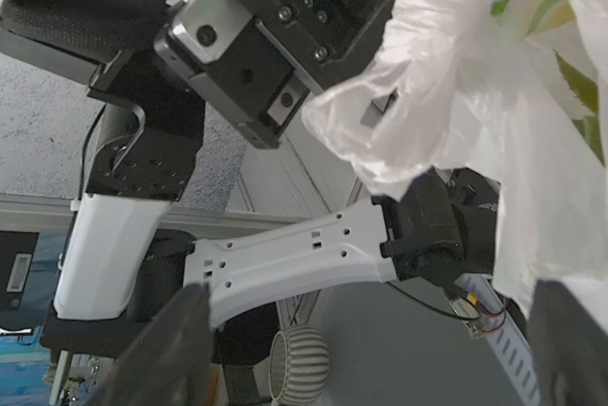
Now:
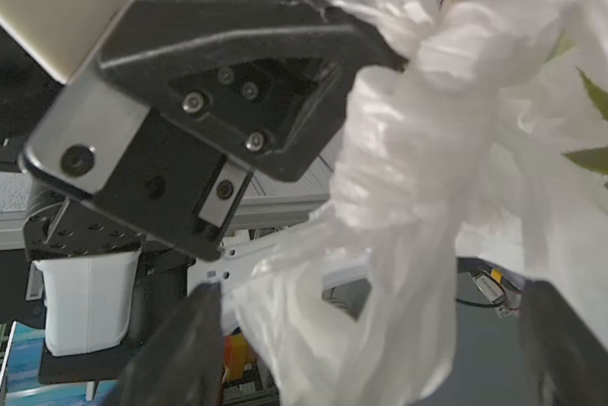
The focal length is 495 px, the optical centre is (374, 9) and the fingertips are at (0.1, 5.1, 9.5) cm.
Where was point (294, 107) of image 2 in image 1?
[351, 33]
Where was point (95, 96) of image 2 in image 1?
out of view
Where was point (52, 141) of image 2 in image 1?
[193, 19]
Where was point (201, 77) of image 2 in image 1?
out of view
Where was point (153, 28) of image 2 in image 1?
out of view
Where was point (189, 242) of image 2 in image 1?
[258, 127]
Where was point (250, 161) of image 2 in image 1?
[314, 71]
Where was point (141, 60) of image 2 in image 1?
out of view
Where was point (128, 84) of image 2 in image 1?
out of view
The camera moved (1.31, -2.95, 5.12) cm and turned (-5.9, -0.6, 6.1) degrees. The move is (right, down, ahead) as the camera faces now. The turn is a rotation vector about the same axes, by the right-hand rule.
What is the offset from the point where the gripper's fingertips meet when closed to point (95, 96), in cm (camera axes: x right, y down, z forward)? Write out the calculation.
In image 1: out of view, so can't triangulate
Depth ≈ 12.3 cm
Right of the camera ≈ -6.9 cm
Down from the camera ≈ 2.0 cm
Offset = (right, down, depth) − fingertips = (-6.9, 2.0, 12.3) − (0.1, 5.1, 9.5) = (-7.0, -3.1, 2.8) cm
Would the fingertips close on that exact spot? no
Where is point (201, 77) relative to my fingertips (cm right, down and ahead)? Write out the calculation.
In image 1: out of view, so can't triangulate
Depth ≈ 12.8 cm
Right of the camera ≈ -4.5 cm
Down from the camera ≈ 1.6 cm
Offset = (right, down, depth) − fingertips = (-4.5, 1.6, 12.8) − (0.1, 5.1, 9.5) = (-4.6, -3.5, 3.3) cm
Would the fingertips close on that exact spot? no
